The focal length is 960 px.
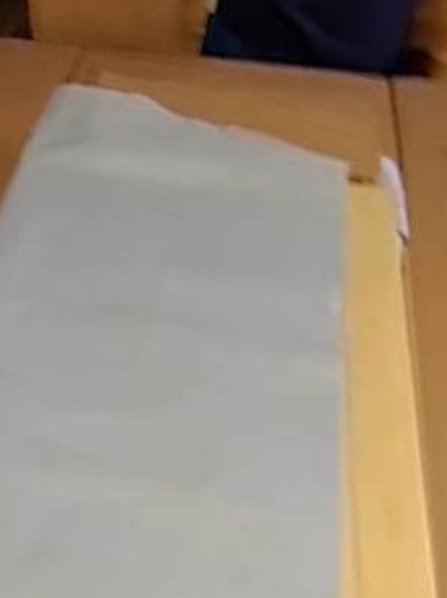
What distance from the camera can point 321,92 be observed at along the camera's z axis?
1.085 m

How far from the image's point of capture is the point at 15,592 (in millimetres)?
568

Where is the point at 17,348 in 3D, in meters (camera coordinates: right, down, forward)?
(-0.152, 0.037, 0.698)

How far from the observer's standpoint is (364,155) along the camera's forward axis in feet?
3.152

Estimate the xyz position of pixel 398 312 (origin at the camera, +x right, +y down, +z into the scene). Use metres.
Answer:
(0.139, 0.013, 0.796)

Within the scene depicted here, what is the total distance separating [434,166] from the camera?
3.696ft

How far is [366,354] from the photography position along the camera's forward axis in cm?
74.9

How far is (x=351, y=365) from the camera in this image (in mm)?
739

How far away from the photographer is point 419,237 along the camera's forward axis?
3.272ft

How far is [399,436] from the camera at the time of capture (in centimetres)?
68.7

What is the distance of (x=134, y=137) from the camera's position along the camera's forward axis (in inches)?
35.14
